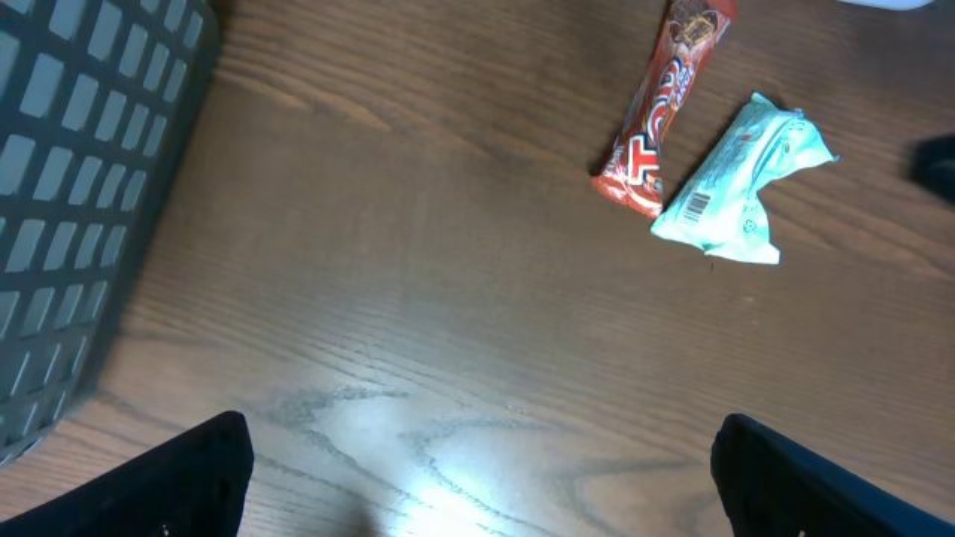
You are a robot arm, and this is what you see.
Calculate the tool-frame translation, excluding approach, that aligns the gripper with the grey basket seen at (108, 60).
18.5 cm to the left / 6.1 cm up
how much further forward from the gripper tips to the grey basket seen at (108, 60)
Roughly 18.7 cm
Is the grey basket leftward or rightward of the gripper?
Left
